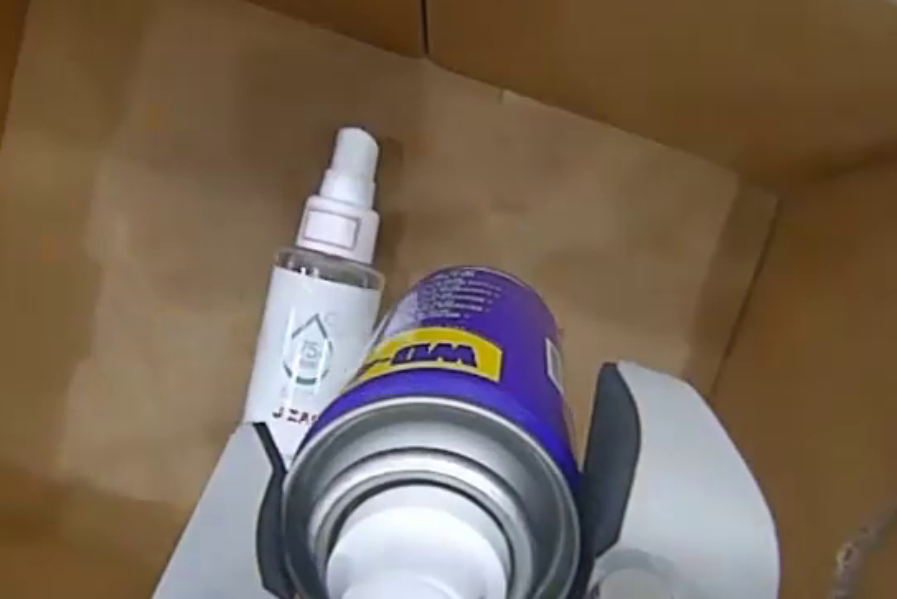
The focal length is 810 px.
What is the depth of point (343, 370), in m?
0.279
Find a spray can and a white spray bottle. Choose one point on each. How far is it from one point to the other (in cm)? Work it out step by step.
Spray can: at (449, 584), depth ≈ 9.1 cm
White spray bottle: at (325, 282), depth ≈ 27.1 cm
Gap in the image plane ≈ 7.3 cm
Depth gap = 27.1 - 9.1 = 18.0 cm
Distance = sqrt(gap in the image plane^2 + depth gap^2) = sqrt(7.3^2 + 18.0^2) = 19.4 cm
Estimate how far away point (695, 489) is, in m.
0.094
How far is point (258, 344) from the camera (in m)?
0.308
